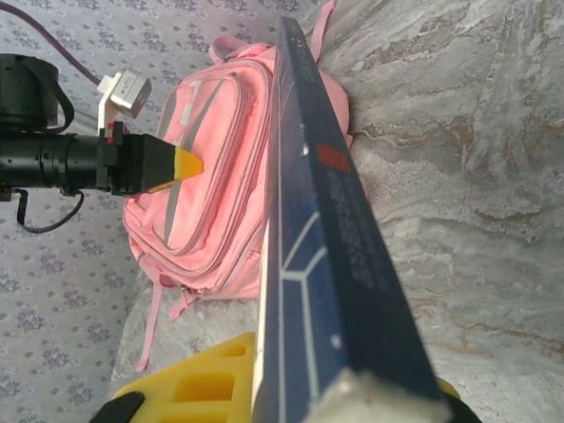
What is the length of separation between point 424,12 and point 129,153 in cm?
33.2

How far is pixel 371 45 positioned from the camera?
0.429 meters

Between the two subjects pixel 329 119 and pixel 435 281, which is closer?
pixel 329 119

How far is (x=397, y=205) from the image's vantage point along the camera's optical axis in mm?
319

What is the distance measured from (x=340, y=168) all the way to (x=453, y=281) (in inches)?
8.66

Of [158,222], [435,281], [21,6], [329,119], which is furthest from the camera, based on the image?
[21,6]

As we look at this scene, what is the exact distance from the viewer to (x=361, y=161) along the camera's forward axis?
37.3cm

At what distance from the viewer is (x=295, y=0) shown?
0.598 m

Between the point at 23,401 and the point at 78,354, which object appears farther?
the point at 78,354

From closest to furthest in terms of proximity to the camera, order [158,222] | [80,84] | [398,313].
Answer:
1. [398,313]
2. [158,222]
3. [80,84]

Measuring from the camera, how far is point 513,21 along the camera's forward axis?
29.2cm

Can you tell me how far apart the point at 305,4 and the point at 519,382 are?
1.949 ft

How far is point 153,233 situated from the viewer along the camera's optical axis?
47.5 cm

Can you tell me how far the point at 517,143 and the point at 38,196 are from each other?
868 millimetres

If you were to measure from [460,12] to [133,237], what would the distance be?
47.6 cm

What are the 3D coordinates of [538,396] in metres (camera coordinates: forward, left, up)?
(0.199, -0.137, -0.099)

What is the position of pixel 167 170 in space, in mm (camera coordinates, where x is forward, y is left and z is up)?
(383, 119, 42)

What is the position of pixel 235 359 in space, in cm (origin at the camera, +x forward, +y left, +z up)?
(7.5, 0.9, -3.0)

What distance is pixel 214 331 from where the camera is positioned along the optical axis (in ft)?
1.568

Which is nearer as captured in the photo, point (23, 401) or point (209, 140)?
point (209, 140)

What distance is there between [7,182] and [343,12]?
45.4 cm

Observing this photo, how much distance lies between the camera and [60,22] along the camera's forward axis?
67.2 centimetres

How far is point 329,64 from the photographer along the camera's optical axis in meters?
0.486
